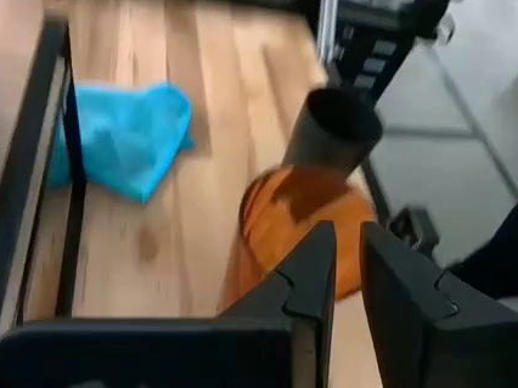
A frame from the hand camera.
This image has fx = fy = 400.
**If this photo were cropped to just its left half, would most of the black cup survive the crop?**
no

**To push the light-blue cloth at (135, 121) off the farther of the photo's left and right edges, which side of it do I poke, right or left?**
left

